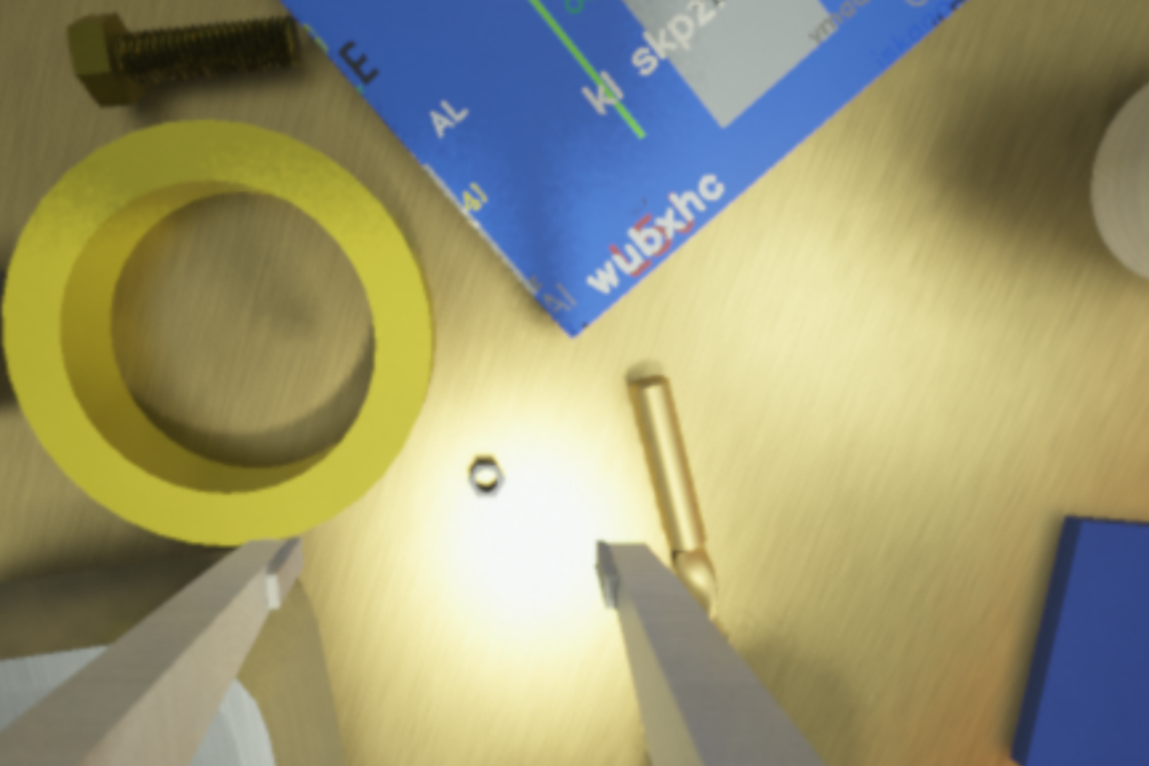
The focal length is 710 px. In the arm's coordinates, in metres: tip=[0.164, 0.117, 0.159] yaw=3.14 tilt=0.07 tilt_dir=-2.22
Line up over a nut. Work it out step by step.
Nut: pixel (488, 490)
Where the gripper would land: (457, 448)
Offset right in the picture ≈ 0.008 m
Offset up in the picture ≈ -0.012 m
Picture right, in the arm's axes = (cos(yaw), sin(yaw)) = (cos(3.14), sin(3.14)) = (-1.000, 0.002)
Picture up, in the arm's axes = (-sin(yaw), cos(yaw)) = (-0.002, -1.000)
Move = offset right × picture right + offset up × picture up = 0.008 × (-1.000, 0.002) + (-0.012) × (-0.002, -1.000) = (-0.008, 0.012) m
Target = tip + move = (0.164, 0.117) + (-0.008, 0.012) = (0.156, 0.129) m
Length of the move = √((-0.008)² + 0.012²) = 0.014 m
Already lined up (within 0.02 m)? 0.014 < 0.02, so yes
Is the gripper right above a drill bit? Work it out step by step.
Drill bit: pixel (674, 488)
Where the gripper would land: (457, 448)
Offset right in the picture ≈ 0.059 m
Offset up in the picture ≈ -0.009 m
Picture right, in the arm's axes = (cos(yaw), sin(yaw)) = (cos(3.14), sin(3.14)) = (-1.000, 0.002)
Picture up, in the arm's axes = (-sin(yaw), cos(yaw)) = (-0.002, -1.000)
Move = offset right × picture right + offset up × picture up = 0.059 × (-1.000, 0.002) + (-0.009) × (-0.002, -1.000) = (-0.059, 0.009) m
Target = tip + move = (0.164, 0.117) + (-0.059, 0.009) = (0.105, 0.126) m
Length of the move = √((-0.059)² + 0.009²) = 0.060 m
Lined up (within 0.02 m)? 0.060 ≥ 0.02, so no
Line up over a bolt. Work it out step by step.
Bolt: pixel (174, 54)
Where the gripper would land: (457, 448)
Offset right in the picture ≈ -0.066 m
Offset up in the picture ≈ 0.102 m
Picture right, in the arm's axes = (cos(yaw), sin(yaw)) = (cos(3.14), sin(3.14)) = (-1.000, 0.002)
Picture up, in the arm's axes = (-sin(yaw), cos(yaw)) = (-0.002, -1.000)
Move = offset right × picture right + offset up × picture up = -0.066 × (-1.000, 0.002) + 0.102 × (-0.002, -1.000) = (0.066, -0.102) m
Target = tip + move = (0.164, 0.117) + (0.066, -0.102) = (0.230, 0.015) m
Length of the move = √(0.066² + (-0.102)²) = 0.121 m
Already lined up (within 0.02 m)? 0.121 ≥ 0.02, so no
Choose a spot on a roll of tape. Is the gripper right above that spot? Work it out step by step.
Roll of tape: pixel (86, 373)
Where the gripper would land: (457, 448)
Offset right in the picture ≈ -0.093 m
Offset up in the picture ≈ 0.025 m
Picture right, in the arm's axes = (cos(yaw), sin(yaw)) = (cos(3.14), sin(3.14)) = (-1.000, 0.002)
Picture up, in the arm's axes = (-sin(yaw), cos(yaw)) = (-0.002, -1.000)
Move = offset right × picture right + offset up × picture up = -0.093 × (-1.000, 0.002) + 0.025 × (-0.002, -1.000) = (0.093, -0.025) m
Target = tip + move = (0.164, 0.117) + (0.093, -0.025) = (0.257, 0.092) m
Length of the move = √(0.093² + (-0.025)²) = 0.096 m
Lined up (within 0.02 m)? 0.096 ≥ 0.02, so no
